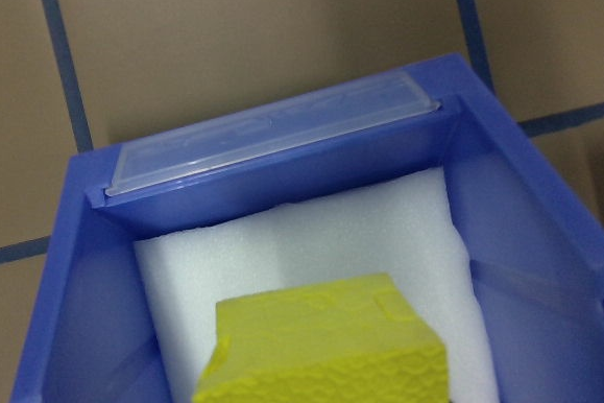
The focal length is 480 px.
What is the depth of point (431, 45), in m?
0.308
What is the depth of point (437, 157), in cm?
27.0
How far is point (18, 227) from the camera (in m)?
0.319
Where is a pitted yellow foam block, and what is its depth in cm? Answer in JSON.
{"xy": [322, 372], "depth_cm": 12.1}
